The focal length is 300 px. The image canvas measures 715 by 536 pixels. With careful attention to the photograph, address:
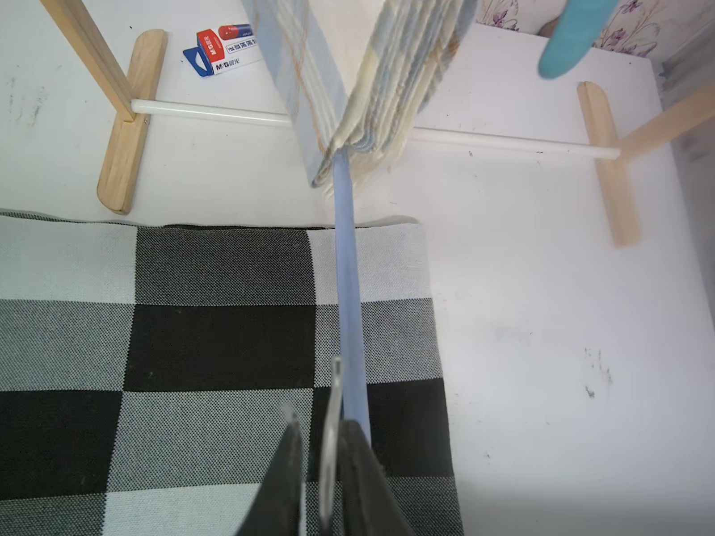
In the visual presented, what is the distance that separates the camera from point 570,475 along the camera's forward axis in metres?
0.324

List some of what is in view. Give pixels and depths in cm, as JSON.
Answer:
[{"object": "checked scarf", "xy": [220, 325], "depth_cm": 27.4}]

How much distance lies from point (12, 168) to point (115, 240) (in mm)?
142

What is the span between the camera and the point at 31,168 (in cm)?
27.7

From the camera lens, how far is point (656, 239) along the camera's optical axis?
422 mm

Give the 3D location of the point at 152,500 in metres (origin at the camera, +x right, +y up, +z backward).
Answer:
(-0.170, -0.179, -0.232)

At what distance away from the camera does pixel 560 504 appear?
315 mm

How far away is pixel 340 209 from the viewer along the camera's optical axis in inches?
6.92

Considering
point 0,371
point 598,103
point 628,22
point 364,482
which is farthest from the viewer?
point 628,22

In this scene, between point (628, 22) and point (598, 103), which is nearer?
point (598, 103)

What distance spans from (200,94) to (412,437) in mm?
417

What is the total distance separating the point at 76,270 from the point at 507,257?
17.81 inches

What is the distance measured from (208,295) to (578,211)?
1.459 ft

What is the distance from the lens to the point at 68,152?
289mm

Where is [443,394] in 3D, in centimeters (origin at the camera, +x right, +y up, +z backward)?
(7.9, -11.2, -29.8)

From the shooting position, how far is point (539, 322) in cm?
35.8

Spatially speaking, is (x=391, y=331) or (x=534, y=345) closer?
(x=391, y=331)

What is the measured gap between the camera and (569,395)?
0.345 m
